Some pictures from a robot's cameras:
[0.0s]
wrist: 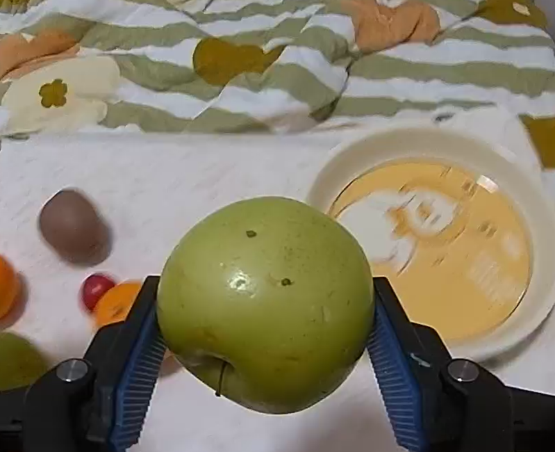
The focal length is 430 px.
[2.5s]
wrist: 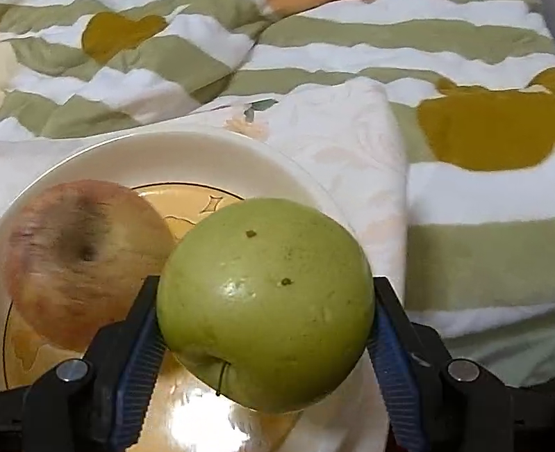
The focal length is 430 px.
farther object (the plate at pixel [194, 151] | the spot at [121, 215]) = plate at pixel [194, 151]
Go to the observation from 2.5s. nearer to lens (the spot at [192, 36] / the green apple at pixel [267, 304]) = green apple at pixel [267, 304]
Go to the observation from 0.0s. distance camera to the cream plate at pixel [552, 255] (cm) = 26
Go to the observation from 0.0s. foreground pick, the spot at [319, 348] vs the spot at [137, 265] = spot at [319, 348]
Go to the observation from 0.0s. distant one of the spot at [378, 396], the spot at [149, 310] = spot at [378, 396]
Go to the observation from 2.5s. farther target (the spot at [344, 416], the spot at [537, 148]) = spot at [537, 148]
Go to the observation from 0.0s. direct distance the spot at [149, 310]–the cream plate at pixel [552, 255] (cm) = 28
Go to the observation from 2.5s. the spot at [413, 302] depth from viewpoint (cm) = 35
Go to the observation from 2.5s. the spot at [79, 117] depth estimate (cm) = 48
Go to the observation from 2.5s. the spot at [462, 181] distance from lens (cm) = 35
